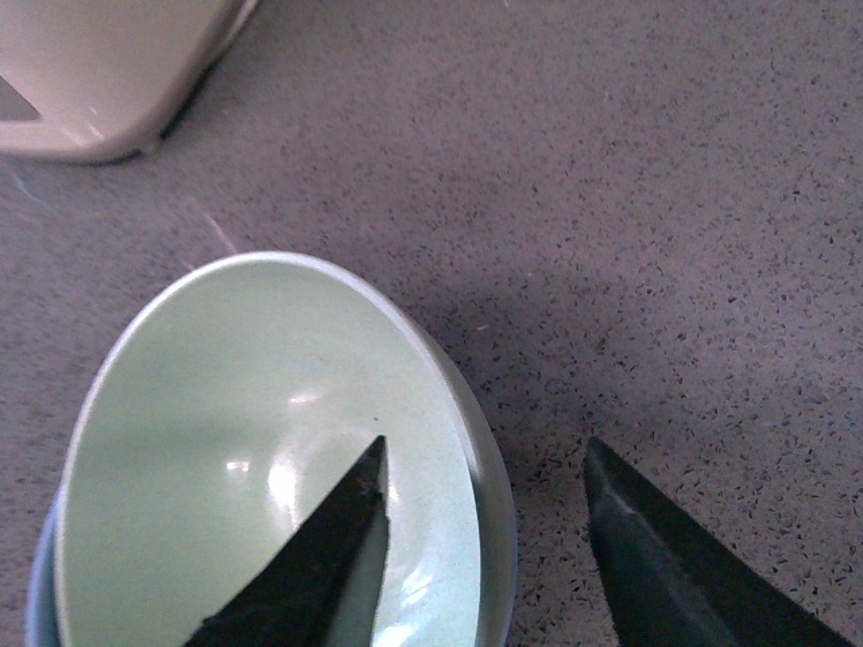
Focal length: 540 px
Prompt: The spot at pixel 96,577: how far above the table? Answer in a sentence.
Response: Its height is 5.4 centimetres.

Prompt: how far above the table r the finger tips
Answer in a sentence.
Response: The drop is 9.1 centimetres.

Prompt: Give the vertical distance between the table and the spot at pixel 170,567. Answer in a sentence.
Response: It's 3.4 centimetres up.

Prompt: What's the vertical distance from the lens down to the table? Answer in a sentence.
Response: It's 19.1 centimetres up.

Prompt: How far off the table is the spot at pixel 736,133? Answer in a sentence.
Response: It's 0.0 centimetres up.

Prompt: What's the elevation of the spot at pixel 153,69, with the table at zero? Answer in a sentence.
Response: Its height is 3.0 centimetres.

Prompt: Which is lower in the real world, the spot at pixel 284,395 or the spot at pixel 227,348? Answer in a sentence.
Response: It's the spot at pixel 284,395.

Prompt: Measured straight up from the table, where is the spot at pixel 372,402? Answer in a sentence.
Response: It's 1.9 centimetres up.

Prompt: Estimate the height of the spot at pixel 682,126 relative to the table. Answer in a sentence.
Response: Its height is 0.0 centimetres.

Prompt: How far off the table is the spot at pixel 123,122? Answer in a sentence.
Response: Its height is 2.8 centimetres.

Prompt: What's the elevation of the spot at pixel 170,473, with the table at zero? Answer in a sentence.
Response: Its height is 4.0 centimetres.

